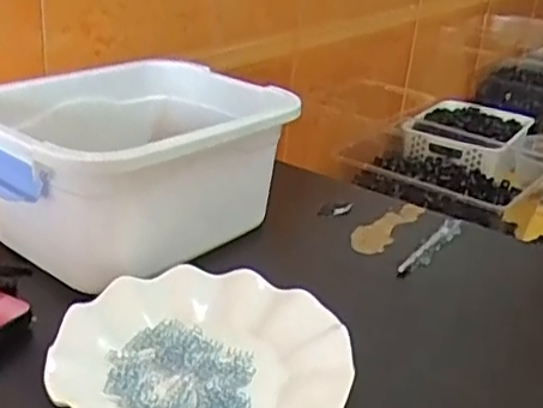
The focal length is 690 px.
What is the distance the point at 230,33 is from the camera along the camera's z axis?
1030mm

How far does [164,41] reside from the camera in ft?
3.570

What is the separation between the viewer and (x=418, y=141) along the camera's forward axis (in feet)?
4.176

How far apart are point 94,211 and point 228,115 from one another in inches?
8.67

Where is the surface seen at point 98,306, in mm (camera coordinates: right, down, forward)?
(-116, 69, 464)

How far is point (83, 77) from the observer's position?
24.08 inches

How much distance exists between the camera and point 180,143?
0.490m

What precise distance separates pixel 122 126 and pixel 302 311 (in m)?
0.271

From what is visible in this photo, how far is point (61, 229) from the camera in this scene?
0.500 meters

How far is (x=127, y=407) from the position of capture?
395mm

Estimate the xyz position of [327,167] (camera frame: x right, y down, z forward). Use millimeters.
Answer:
(87, -56, 1066)

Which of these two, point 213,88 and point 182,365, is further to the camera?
point 213,88

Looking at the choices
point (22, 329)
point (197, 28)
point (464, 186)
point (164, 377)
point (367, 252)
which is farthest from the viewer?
point (464, 186)

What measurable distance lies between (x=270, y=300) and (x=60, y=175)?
170 mm

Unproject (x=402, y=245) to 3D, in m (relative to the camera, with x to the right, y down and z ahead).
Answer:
(0.117, 0.037, 0.623)

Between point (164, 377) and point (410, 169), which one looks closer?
point (164, 377)

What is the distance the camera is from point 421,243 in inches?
24.75

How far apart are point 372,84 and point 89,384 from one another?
3.996 ft

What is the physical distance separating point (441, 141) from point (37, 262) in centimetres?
87.6

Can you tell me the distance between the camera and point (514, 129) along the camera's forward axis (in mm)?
1372

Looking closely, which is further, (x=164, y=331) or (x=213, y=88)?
(x=213, y=88)

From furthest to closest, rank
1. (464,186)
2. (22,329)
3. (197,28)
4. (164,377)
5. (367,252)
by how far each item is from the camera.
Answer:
1. (464,186)
2. (197,28)
3. (367,252)
4. (22,329)
5. (164,377)

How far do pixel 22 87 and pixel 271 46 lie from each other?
0.529 meters
